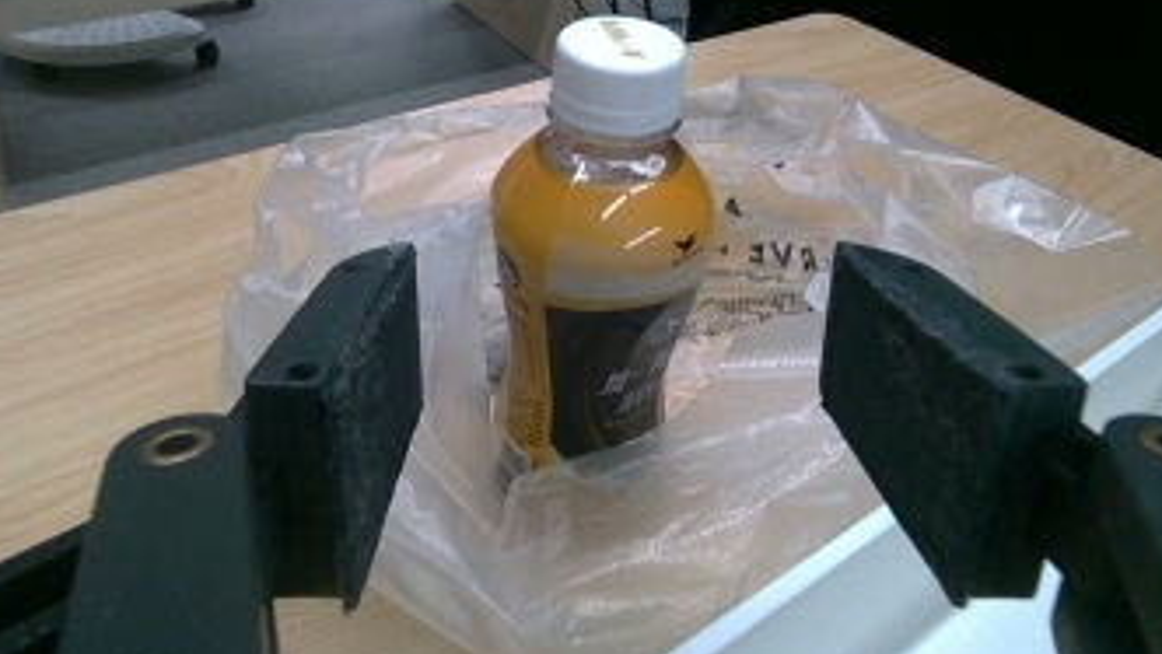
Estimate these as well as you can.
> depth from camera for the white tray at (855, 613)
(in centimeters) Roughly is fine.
19 centimeters
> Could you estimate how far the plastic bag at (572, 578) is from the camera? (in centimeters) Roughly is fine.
16 centimeters
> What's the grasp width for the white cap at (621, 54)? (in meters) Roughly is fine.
0.03 meters
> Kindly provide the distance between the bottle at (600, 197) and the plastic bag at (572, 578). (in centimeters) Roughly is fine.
8 centimeters
